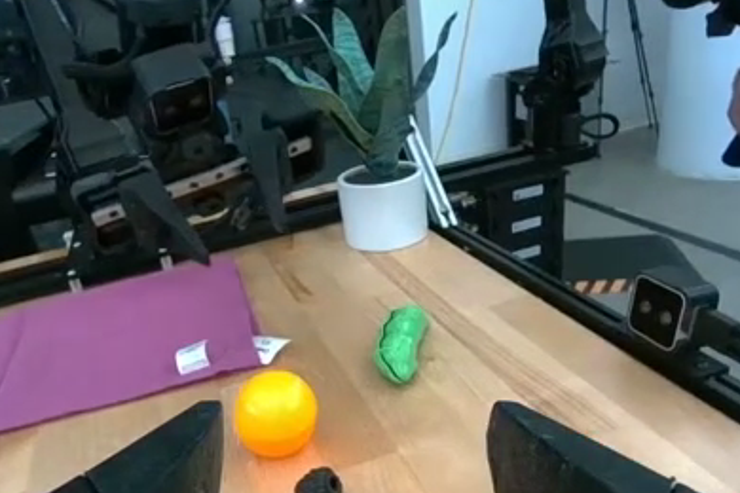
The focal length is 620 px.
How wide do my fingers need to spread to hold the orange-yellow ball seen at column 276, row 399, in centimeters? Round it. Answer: 5 centimeters
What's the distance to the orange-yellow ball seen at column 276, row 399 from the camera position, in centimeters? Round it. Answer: 38 centimeters
